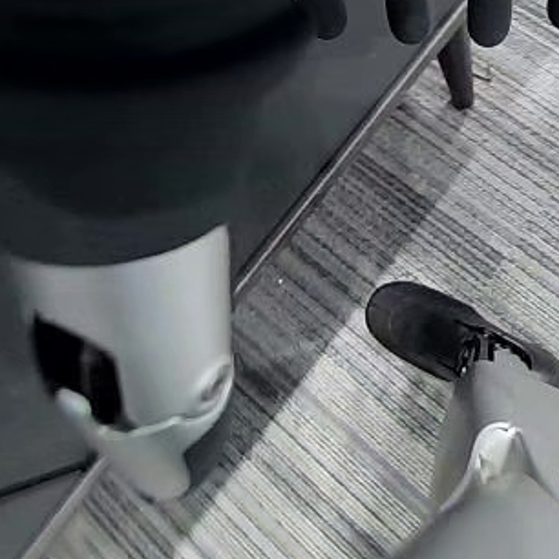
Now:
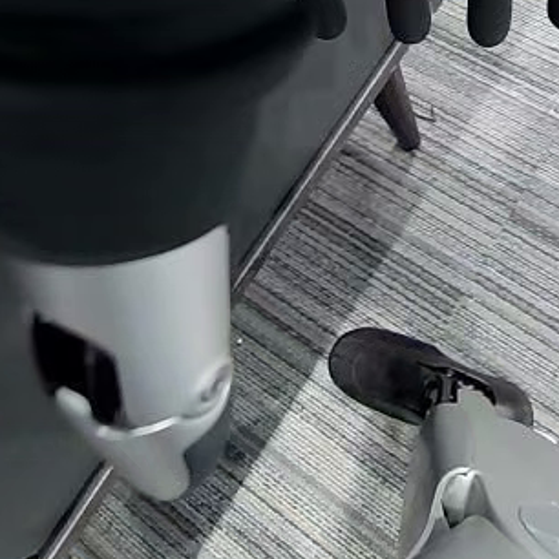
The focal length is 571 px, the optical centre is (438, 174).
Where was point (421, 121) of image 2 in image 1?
[476, 80]
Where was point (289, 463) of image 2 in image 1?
[320, 404]
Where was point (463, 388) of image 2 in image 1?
[499, 350]
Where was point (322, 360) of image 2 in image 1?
[359, 309]
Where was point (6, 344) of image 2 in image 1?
hidden
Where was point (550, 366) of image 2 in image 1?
out of view
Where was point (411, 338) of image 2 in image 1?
[449, 297]
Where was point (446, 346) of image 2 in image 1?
[483, 308]
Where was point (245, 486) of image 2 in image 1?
[276, 422]
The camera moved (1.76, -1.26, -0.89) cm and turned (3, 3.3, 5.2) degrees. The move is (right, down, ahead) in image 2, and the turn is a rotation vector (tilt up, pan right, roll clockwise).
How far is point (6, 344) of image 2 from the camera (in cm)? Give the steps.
Match in image 1: hidden, so can't triangulate
Depth by eye ≈ 20.4 cm
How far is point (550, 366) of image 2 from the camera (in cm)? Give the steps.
Match in image 1: out of view, so can't triangulate
Depth by eye ≈ 53.6 cm
